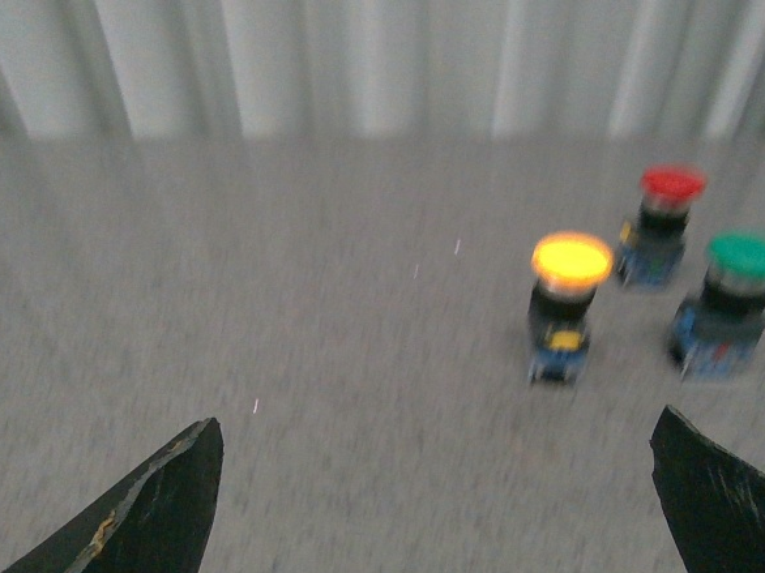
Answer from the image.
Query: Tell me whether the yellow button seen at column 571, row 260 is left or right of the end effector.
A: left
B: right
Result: B
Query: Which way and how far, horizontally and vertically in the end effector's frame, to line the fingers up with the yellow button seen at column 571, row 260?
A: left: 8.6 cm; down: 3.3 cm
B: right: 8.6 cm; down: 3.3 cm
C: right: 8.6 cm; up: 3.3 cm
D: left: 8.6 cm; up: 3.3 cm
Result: B
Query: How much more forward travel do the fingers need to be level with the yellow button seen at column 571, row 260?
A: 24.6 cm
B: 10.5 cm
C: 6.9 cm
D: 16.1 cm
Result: D
